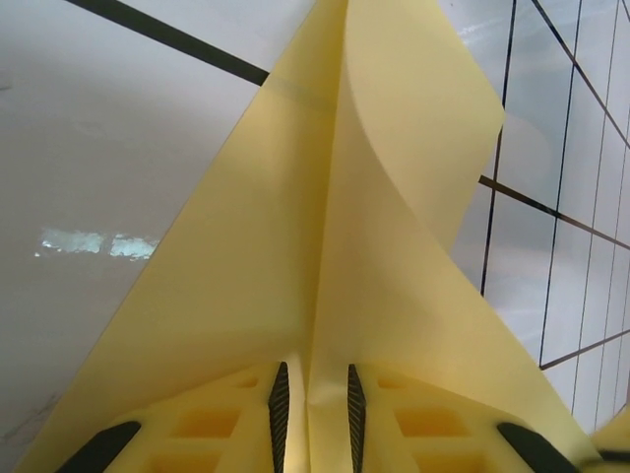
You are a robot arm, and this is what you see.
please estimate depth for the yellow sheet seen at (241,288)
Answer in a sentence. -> Relative to the camera, the yellow sheet sits at a depth of 9.0 cm.
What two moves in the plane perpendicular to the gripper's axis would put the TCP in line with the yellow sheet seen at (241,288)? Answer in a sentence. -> The alignment correction needed for the yellow sheet seen at (241,288) in the gripper frame is 1.8 cm left and 2.2 cm up.
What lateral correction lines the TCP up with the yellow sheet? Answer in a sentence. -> To be in line with the yellow sheet, the fingertips should slide 1.8 cm left.
